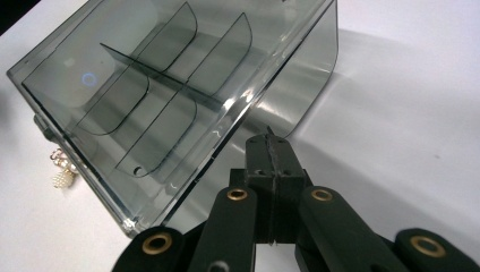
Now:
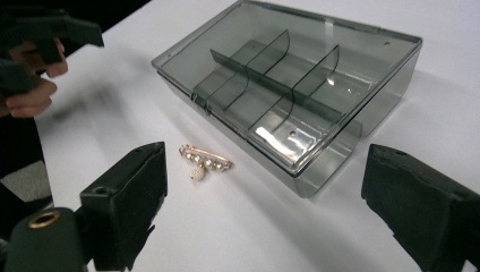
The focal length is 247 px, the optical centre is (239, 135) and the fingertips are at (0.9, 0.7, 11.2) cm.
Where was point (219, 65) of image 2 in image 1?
[117, 59]
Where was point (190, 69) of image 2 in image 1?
[75, 76]
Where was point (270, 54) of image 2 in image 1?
[176, 37]
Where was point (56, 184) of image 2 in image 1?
out of view
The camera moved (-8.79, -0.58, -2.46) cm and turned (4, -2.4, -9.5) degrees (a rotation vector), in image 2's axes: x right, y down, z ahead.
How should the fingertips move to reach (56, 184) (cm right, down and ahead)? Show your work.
Same point in image 1: out of view, so can't triangulate
Depth by eye ≈ 26.7 cm
Right of the camera ≈ -20.1 cm
Down from the camera ≈ 5.3 cm
Offset = (right, down, depth) − fingertips = (-20.1, 5.3, 26.7) − (0.9, 0.7, 11.2) = (-21.0, 4.6, 15.5) cm
Is that point where the fingertips would close? no
